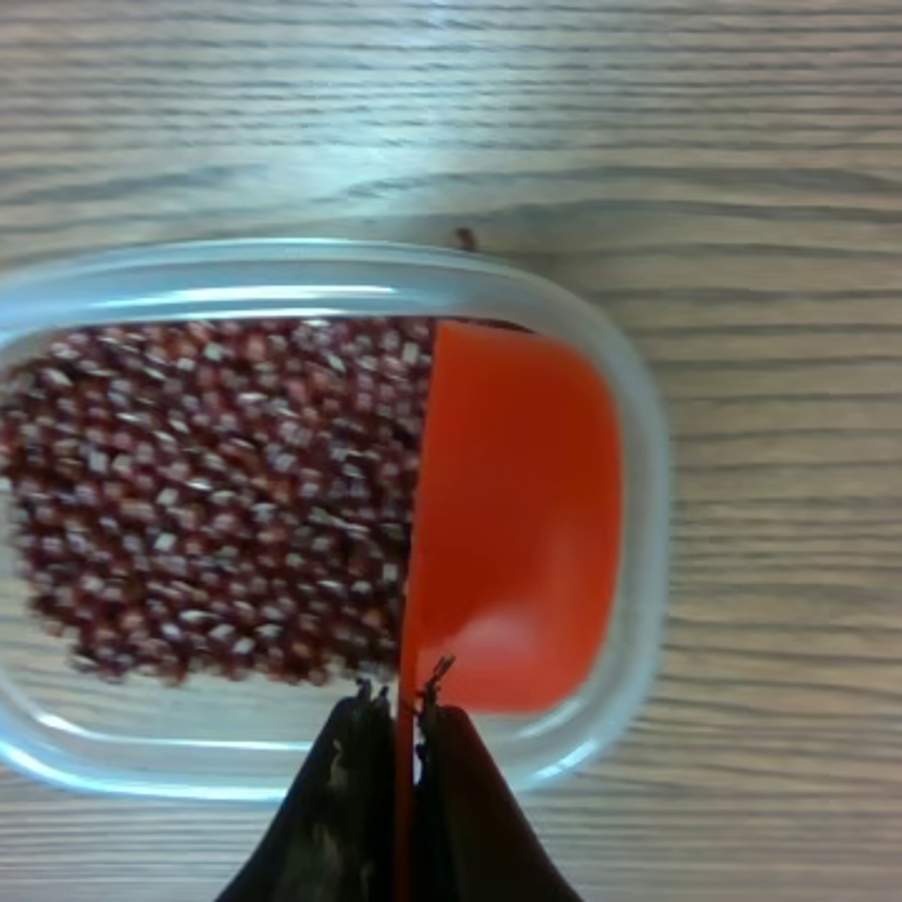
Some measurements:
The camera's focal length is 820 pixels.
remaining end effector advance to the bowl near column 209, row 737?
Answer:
Approx. 7.4 centimetres.
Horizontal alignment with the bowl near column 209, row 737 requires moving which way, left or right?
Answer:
Left.
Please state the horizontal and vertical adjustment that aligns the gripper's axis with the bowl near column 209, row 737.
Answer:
Left: 5.1 centimetres; down: 7.1 centimetres.
